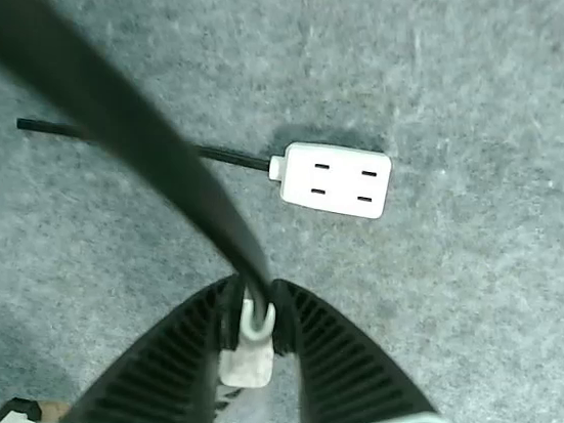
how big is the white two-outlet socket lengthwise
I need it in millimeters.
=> 57 mm or so.
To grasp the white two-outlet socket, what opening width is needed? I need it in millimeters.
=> I'd estimate 30 mm.
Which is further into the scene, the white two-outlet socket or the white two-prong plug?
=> That would be the white two-outlet socket.
